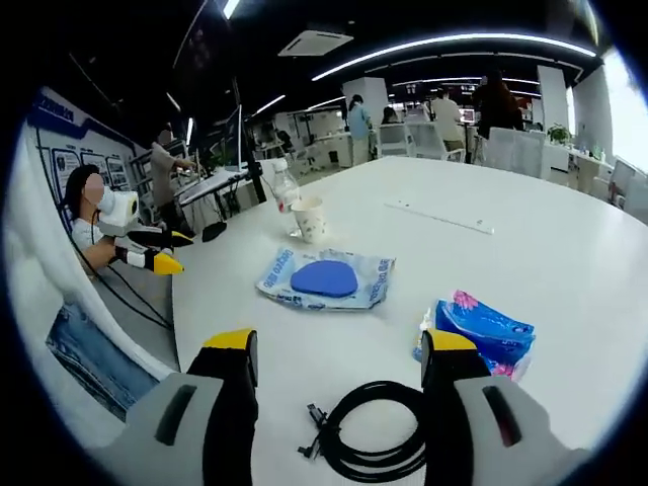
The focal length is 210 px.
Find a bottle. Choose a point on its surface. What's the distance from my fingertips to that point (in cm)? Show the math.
Where the fingertips would meet: pixel (352, 323), depth: about 12.8 cm
Bottle: pixel (285, 184), depth: about 44.7 cm
Ahead = object depth - fingertip depth = 44.7 - 12.8 = 31.9 cm
Right of the fingertips: about -11.9 cm
Down from the fingertips: about -16.7 cm
Total distance = sqrt(ahead^2 + right^2 + down^2) = sqrt(31.9^2 + (-11.9)^2 + (-16.7)^2) = 37.9 cm
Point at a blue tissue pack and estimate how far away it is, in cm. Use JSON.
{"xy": [372, 270], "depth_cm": 32.7}
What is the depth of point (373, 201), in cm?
60.2
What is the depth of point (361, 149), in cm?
364.6
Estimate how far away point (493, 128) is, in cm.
107.2
